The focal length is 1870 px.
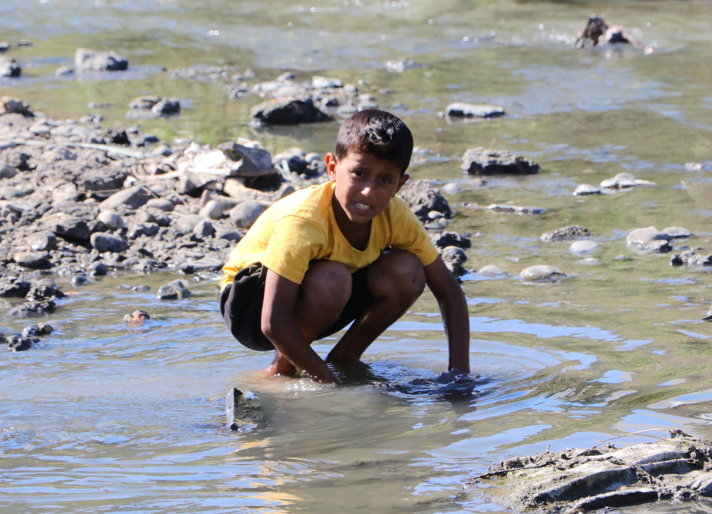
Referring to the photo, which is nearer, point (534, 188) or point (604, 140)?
point (534, 188)

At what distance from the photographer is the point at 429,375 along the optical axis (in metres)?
6.64

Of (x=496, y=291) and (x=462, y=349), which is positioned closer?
(x=462, y=349)

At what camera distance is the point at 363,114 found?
6.07 m

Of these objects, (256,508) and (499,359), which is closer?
(256,508)

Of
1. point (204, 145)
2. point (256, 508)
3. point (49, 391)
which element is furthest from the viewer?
point (204, 145)

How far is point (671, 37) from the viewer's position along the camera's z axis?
2421cm

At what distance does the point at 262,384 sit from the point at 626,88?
1242cm

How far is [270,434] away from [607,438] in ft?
3.39

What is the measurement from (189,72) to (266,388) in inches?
624

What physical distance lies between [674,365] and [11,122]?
1056cm

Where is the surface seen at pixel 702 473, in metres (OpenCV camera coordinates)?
(0.76, 0.48, 4.11)

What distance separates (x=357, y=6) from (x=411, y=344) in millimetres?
24293

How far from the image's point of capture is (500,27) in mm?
26382

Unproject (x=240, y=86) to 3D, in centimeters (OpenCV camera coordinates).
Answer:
(-123, -182, 2004)

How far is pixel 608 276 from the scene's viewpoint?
28.3 ft

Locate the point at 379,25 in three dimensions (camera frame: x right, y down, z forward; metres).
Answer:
(0.34, -3.43, 27.77)

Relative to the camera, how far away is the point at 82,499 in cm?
434

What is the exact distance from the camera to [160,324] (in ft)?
25.7

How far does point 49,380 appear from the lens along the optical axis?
6.49m

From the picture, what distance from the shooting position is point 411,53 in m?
23.9

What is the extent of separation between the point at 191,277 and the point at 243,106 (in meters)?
9.09

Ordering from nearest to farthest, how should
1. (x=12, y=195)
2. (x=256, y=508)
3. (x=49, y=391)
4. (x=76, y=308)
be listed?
(x=256, y=508)
(x=49, y=391)
(x=76, y=308)
(x=12, y=195)
